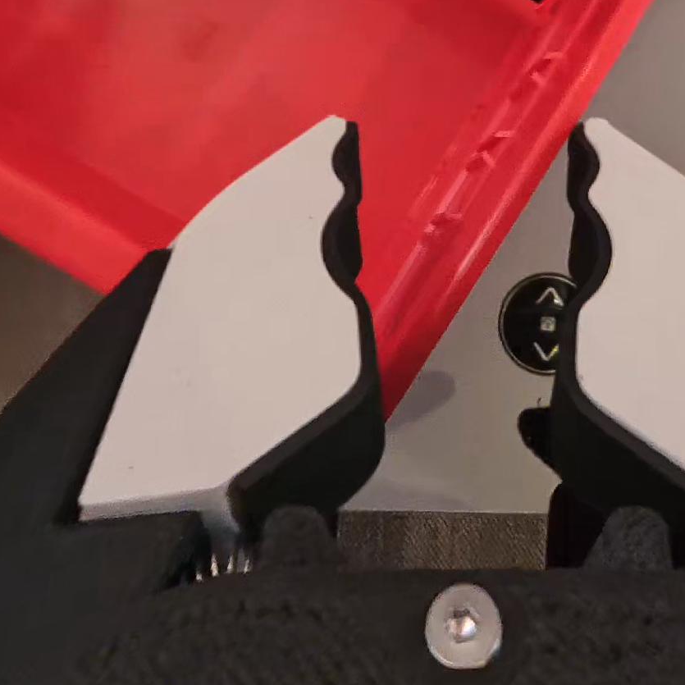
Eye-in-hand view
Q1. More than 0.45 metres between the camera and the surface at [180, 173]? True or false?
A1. false

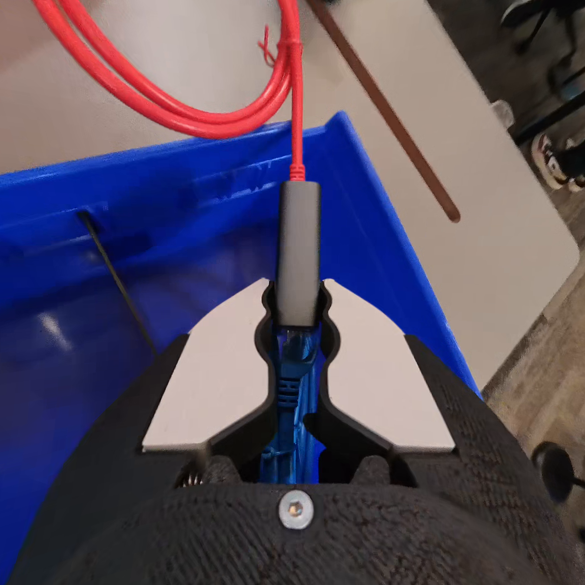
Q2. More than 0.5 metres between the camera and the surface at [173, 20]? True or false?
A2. false

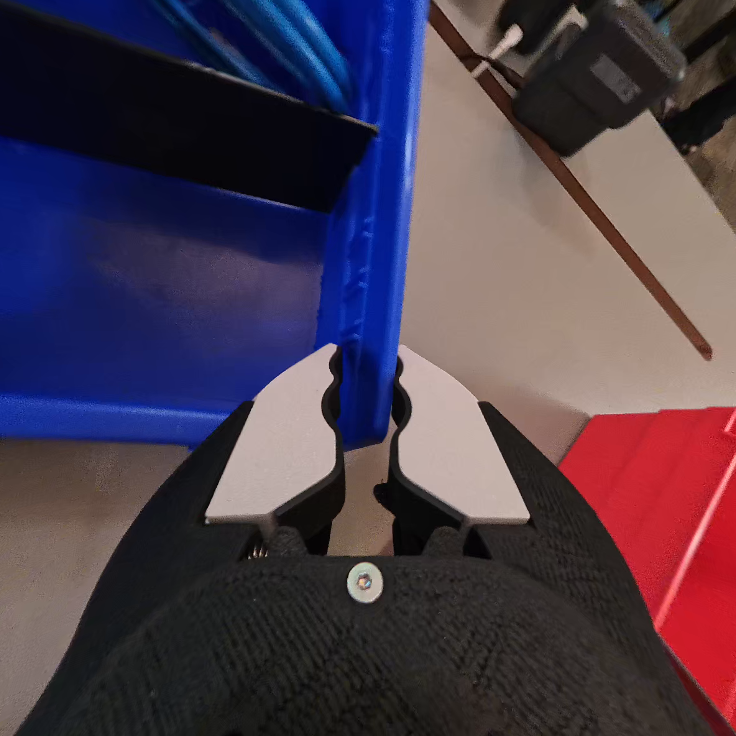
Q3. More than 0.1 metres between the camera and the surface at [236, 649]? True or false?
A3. false

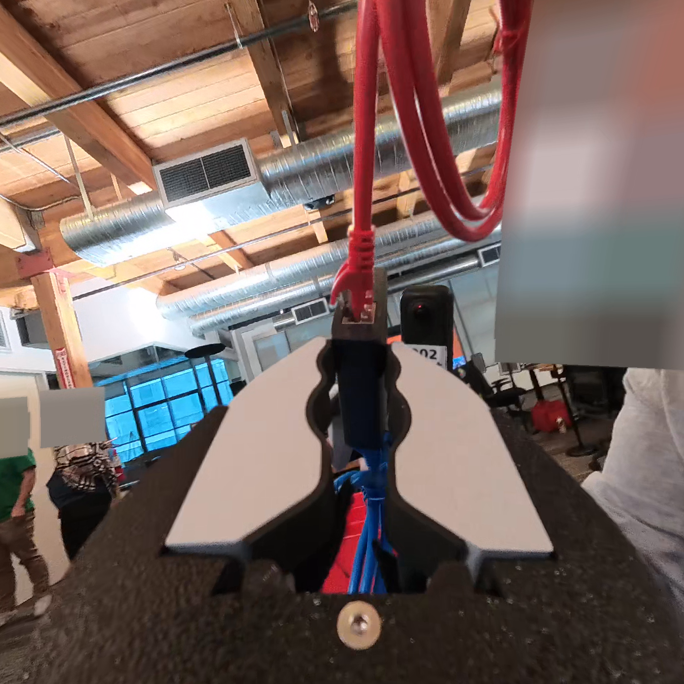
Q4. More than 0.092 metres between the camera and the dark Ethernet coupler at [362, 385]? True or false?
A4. true

